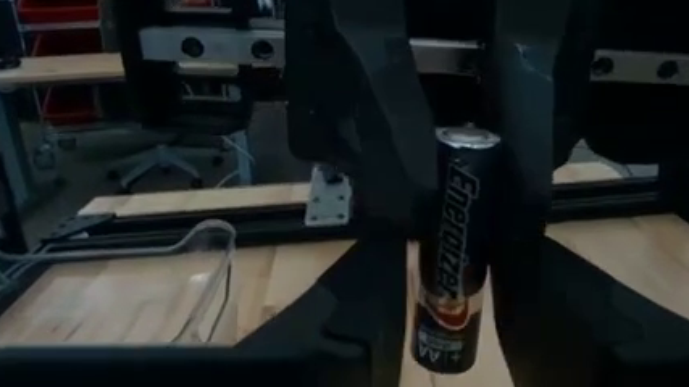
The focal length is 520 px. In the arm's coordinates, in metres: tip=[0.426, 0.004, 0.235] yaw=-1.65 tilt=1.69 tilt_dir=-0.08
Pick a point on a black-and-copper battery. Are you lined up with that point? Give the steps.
Black-and-copper battery: at (459, 237)
Going straight down, the gripper lands at: (443, 237)
Gap right in the image ≈ 0.001 m
Gap up in the image ≈ -0.017 m
Image right, in the arm's axes = (cos(yaw), sin(yaw)) = (cos(-1.65), sin(-1.65)) = (-0.079, -0.997)
Image up, in the arm's axes = (-sin(yaw), cos(yaw)) = (0.997, -0.079)
Move = gap right × image right + gap up × image up = 0.001 × (-0.079, -0.997) + (-0.017) × (0.997, -0.079) = (-0.017, 0.000) m
Goal = tip + move = (0.426, 0.004) + (-0.017, 0.000) = (0.409, 0.004) m
Length of the move = √((-0.017)² + 0.000²) = 0.017 m
Lined up (within 0.02 m)? 0.017 < 0.02, so yes
